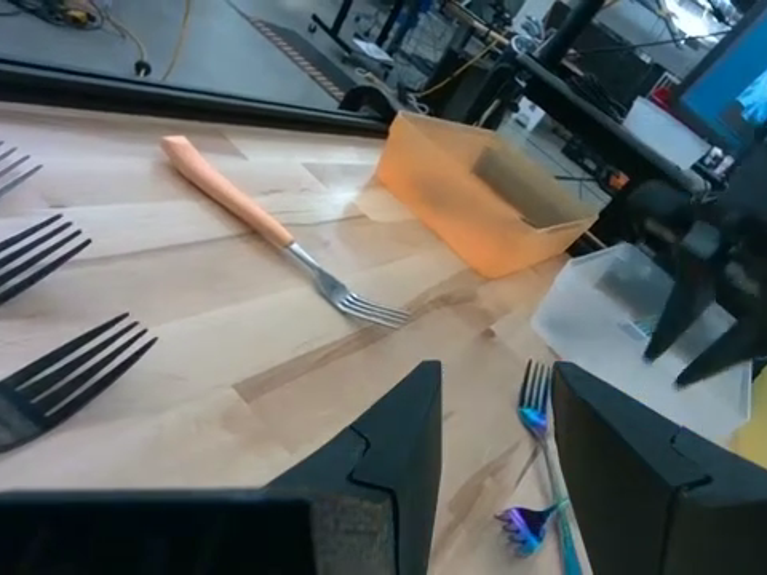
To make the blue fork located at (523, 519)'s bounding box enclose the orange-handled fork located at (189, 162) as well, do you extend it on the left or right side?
left
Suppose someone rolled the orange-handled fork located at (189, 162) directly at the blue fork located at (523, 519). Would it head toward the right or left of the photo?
right
